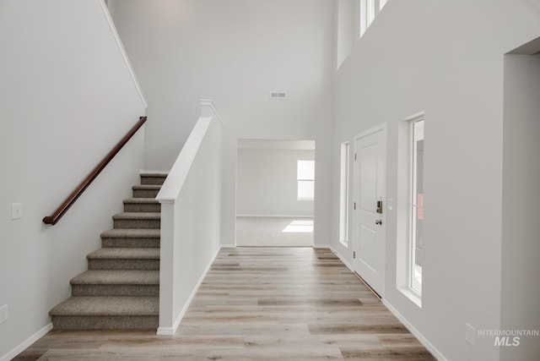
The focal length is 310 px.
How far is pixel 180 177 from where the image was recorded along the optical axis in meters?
2.86

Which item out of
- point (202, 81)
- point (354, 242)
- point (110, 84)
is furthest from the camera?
point (202, 81)

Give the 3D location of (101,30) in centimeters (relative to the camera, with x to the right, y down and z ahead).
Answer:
(-188, -167, 345)

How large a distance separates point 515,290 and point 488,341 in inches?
14.1

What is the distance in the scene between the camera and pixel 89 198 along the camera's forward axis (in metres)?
3.21

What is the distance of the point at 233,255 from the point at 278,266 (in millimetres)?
972

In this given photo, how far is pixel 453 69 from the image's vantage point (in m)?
2.22

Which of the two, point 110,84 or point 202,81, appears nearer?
point 110,84

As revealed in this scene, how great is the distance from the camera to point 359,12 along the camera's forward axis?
202 inches

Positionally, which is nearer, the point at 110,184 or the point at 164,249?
the point at 164,249

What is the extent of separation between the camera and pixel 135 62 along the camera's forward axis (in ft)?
19.5

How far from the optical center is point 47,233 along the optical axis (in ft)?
8.48

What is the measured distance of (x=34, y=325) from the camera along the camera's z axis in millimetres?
2459

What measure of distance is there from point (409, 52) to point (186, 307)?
10.7 feet

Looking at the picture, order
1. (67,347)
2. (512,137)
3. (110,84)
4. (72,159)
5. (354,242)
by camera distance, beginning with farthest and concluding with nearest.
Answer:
(354,242), (110,84), (72,159), (67,347), (512,137)

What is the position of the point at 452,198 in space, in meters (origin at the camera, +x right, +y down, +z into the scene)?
(1.31, 0.13, 2.22)

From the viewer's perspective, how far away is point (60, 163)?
8.98 feet

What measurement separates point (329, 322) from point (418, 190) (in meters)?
1.51

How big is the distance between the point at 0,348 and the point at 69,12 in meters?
2.82

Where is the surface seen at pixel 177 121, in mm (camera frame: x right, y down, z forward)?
(-1786, -1142, 5957)

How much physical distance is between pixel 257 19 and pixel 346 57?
1.97 m

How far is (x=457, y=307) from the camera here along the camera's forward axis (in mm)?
2139

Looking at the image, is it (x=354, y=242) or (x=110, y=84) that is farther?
(x=354, y=242)
